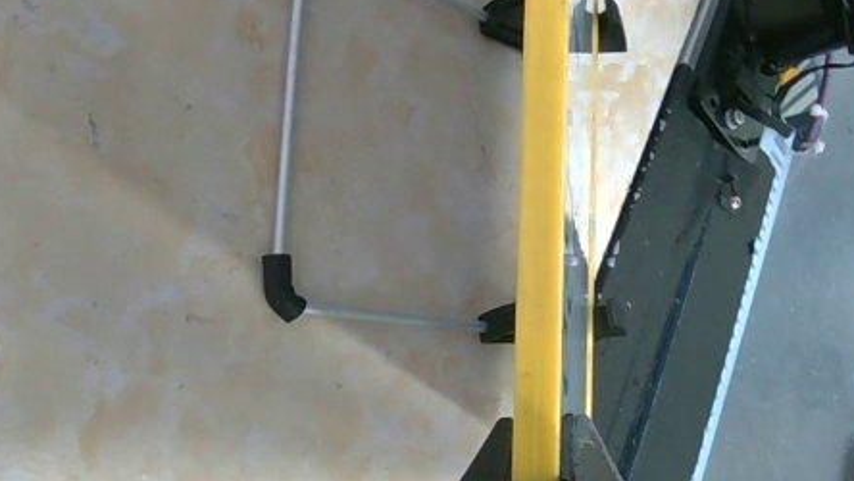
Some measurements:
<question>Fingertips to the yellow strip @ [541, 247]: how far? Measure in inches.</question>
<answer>1.8</answer>
